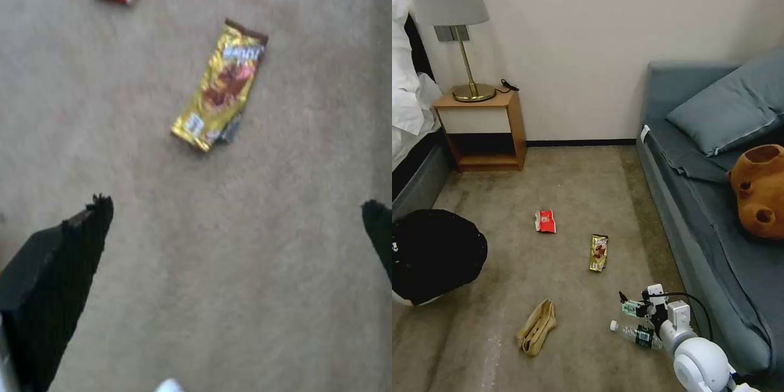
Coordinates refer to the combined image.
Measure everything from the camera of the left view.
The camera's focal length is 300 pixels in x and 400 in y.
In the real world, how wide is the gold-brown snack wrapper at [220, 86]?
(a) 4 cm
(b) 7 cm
(b) 7 cm
